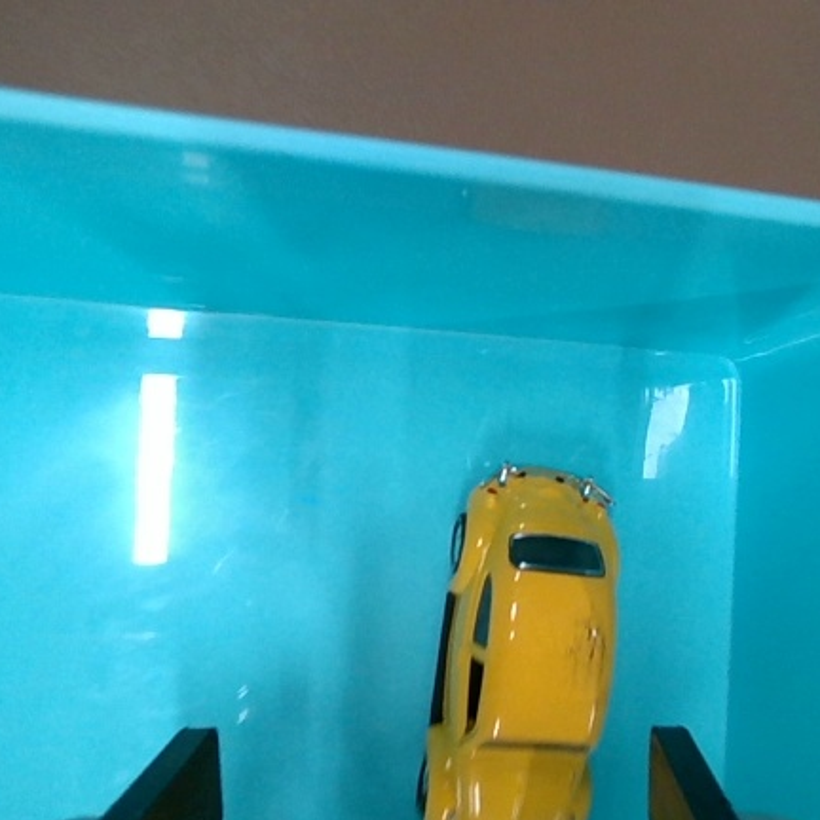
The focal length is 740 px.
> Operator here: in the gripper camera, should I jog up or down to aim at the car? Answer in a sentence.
In my own camera frame, to point at the car I have to go up.
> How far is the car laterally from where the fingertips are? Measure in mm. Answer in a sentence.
The lateral move that lines the hand up with the car is 20 mm right.
